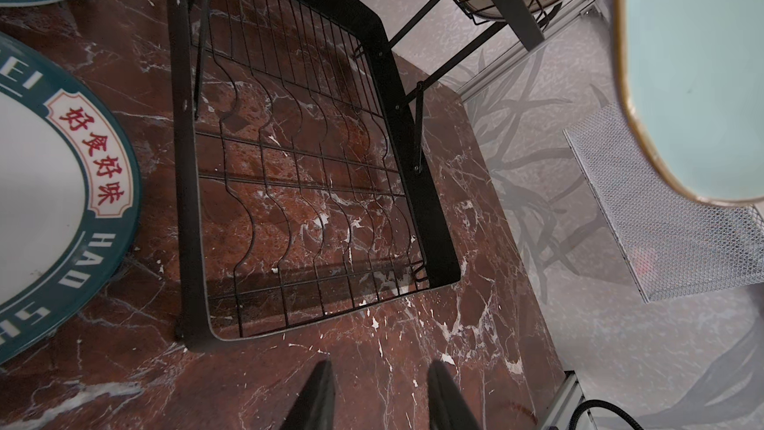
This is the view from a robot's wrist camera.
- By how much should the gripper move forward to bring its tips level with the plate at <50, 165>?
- 11.8 centimeters
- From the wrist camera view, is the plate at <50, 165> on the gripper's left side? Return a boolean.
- true
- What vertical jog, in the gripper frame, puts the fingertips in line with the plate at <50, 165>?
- up: 2.6 centimeters
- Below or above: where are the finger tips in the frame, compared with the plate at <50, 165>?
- below
